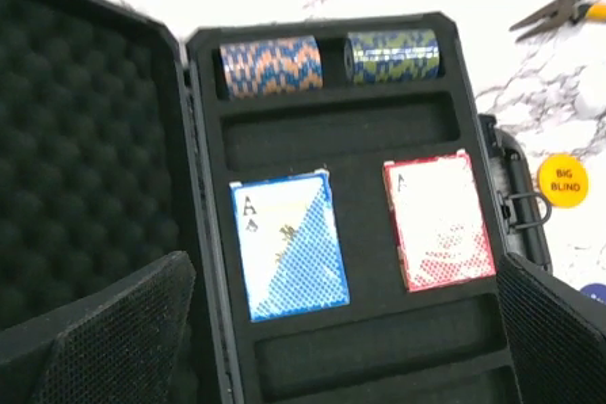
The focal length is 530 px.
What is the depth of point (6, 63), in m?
0.285
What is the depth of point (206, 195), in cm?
35.7
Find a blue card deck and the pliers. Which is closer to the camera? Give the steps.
Blue card deck: pixel (286, 223), depth ≈ 35.5 cm
Pliers: pixel (567, 10), depth ≈ 50.1 cm
Comparison: 35.5 < 50.1
Closer: blue card deck
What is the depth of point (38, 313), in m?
0.267
